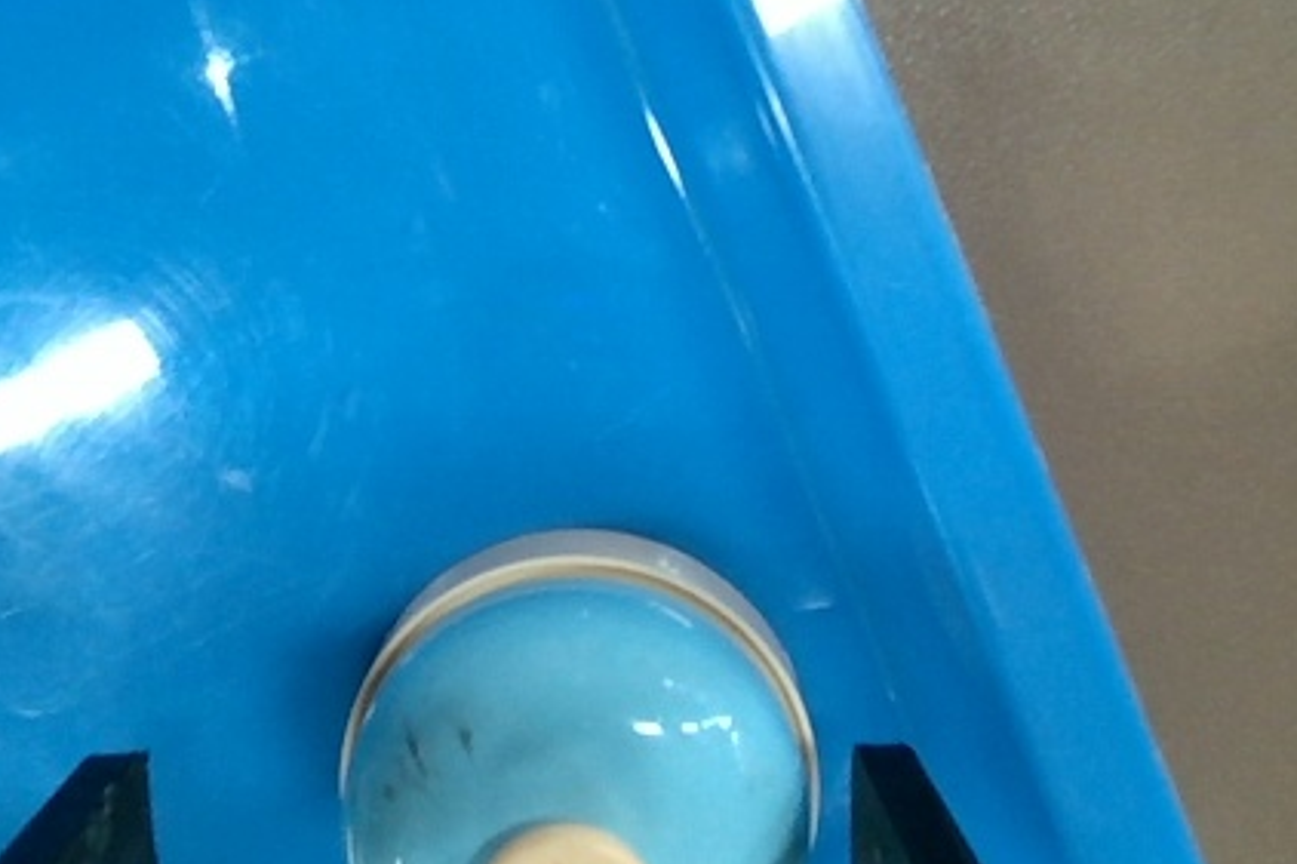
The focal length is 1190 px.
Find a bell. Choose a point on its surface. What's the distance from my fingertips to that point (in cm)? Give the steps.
Where the fingertips would meet: pixel (501, 770), depth ≈ 16.4 cm
Bell: pixel (579, 804), depth ≈ 13.3 cm
Ahead = object depth − fingertip depth = 13.3 − 16.4 = -3.1 cm
Right of the fingertips ≈ 1.1 cm
Down from the fingertips ≈ -0.7 cm
Total distance = √(ahead² + right² + down²) = √((-3.1)² + 1.1² + (-0.7)²) = 3.4 cm
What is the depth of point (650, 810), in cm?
13.3
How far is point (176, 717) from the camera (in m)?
0.17
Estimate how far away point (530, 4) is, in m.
0.16
